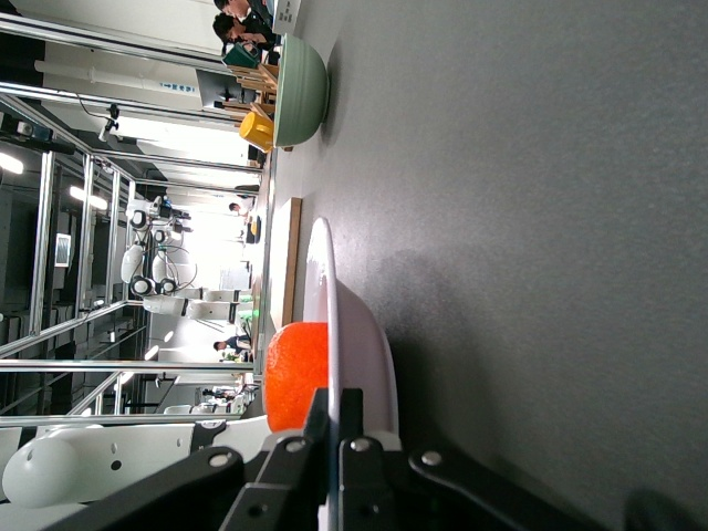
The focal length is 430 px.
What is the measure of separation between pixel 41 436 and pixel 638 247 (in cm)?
80.8

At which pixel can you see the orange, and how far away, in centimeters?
(295,372), 19.2 centimeters

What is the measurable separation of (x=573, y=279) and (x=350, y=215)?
256 millimetres

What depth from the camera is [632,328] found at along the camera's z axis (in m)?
0.092

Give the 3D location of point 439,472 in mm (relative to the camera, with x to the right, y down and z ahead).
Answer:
(20, 50, 103)

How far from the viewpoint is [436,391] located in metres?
0.178

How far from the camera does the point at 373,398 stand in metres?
0.167

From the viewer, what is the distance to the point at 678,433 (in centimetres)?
8.0

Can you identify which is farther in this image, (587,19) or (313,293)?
(313,293)

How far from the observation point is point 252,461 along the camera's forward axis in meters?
0.119

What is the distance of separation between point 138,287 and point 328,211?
7.924ft

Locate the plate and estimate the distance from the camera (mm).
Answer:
(356,331), 181 mm

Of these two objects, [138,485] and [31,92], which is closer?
[138,485]

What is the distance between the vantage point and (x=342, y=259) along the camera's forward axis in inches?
14.41

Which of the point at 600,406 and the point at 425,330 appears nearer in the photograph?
the point at 600,406

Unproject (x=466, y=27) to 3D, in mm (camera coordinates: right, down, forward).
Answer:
(46, -101, 179)

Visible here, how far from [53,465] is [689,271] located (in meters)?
0.782

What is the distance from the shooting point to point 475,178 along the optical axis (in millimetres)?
162

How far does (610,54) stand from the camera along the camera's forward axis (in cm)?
10.4
